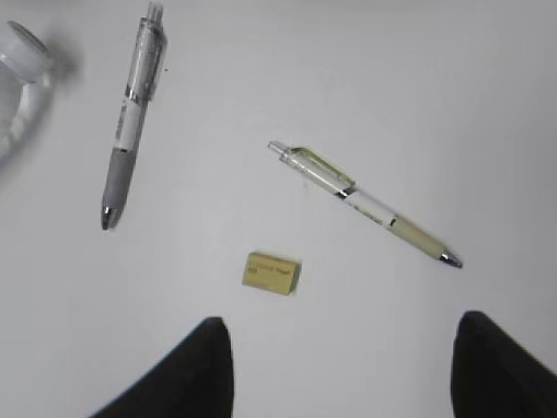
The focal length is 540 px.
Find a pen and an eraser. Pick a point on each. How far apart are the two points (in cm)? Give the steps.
Pen: pixel (301, 159), depth ~ 34.0 cm
Eraser: pixel (267, 273), depth ~ 34.7 cm
Offset in the image plane ~ 7.6 cm
Depth offset = 34.7 - 34.0 = 0.7 cm
Total distance = sqrt(offset in the image plane**2 + depth offset**2) = sqrt(7.6**2 + 0.7**2) = 7.6 cm
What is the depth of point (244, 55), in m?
0.340
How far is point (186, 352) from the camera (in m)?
0.098
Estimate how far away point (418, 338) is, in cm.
36.0
